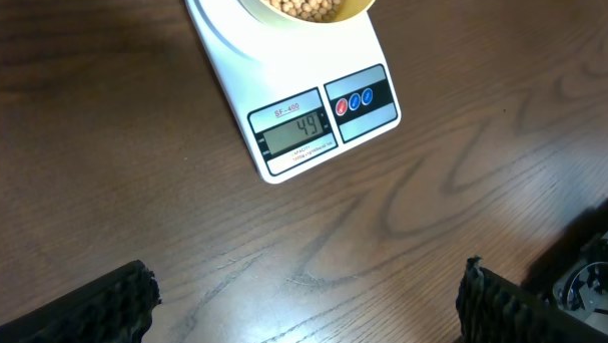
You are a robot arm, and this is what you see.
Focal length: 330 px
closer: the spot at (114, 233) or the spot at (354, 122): the spot at (114, 233)
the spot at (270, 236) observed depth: 280 millimeters
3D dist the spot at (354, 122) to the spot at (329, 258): 126 millimeters
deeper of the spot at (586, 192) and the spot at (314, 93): the spot at (586, 192)
